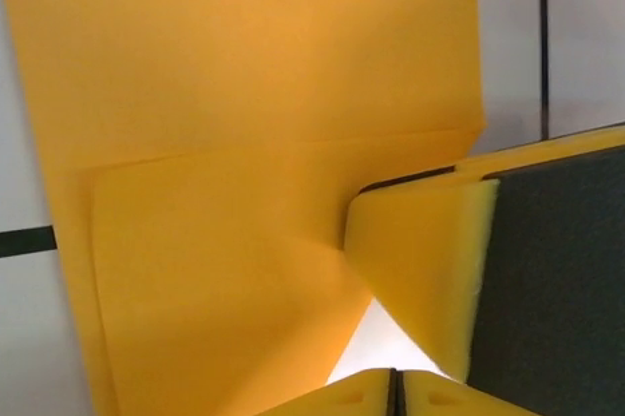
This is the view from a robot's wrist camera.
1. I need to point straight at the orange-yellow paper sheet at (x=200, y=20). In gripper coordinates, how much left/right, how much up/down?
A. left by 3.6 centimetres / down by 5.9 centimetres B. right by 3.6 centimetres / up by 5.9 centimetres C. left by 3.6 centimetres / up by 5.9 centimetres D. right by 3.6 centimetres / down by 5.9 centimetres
C.
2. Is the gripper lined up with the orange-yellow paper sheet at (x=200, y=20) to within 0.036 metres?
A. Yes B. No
B.
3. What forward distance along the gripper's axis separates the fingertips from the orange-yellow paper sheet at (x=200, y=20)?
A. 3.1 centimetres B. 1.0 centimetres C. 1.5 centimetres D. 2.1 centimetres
A.
